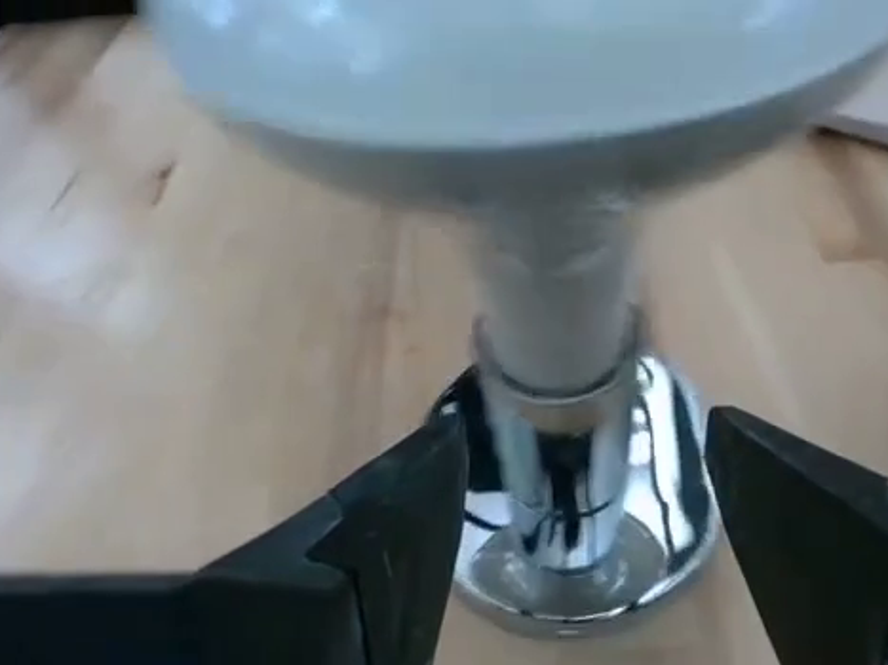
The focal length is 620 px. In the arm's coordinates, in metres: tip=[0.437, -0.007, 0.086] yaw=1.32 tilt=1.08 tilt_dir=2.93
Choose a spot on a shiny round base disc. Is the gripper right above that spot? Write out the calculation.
Shiny round base disc: at (542, 601)
Spot straight below the gripper: (589, 603)
Offset right in the image ≈ -0.013 m
Offset up in the image ≈ 0.001 m
Image right, in the arm's axes = (cos(yaw), sin(yaw)) = (cos(1.32), sin(1.32)) = (0.248, 0.969)
Image up, in the arm's axes = (-sin(yaw), cos(yaw)) = (-0.969, 0.248)
Move = offset right × image right + offset up × image up = -0.013 × (0.248, 0.969) + 0.001 × (-0.969, 0.248) = (-0.004, -0.012) m
New position = tip + move = (0.437, -0.007) + (-0.004, -0.012) = (0.433, -0.019) m
Distance to move = √((-0.004)² + (-0.012)²) = 0.013 m
Lined up (within 0.02 m)? 0.013 < 0.02, so yes
